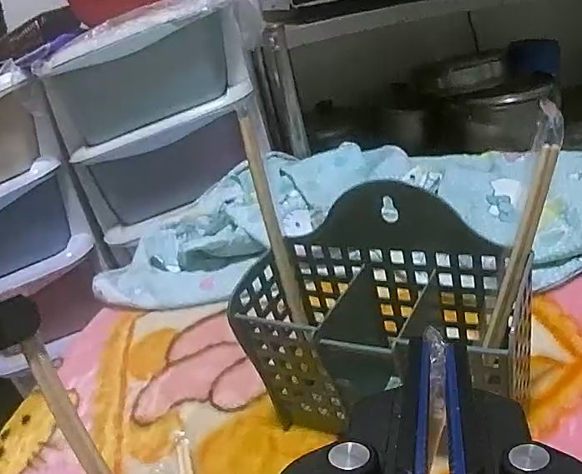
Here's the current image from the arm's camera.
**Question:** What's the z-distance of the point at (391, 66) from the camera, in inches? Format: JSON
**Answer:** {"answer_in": 46.6}

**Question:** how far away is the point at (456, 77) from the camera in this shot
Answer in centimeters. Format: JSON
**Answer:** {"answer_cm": 97.4}

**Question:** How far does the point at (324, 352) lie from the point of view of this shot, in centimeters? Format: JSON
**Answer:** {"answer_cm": 29.3}

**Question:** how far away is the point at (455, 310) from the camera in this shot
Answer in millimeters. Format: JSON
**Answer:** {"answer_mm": 316}

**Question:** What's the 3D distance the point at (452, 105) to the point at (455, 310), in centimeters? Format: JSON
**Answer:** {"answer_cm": 75.1}

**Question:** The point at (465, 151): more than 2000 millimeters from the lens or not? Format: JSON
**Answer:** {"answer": false}

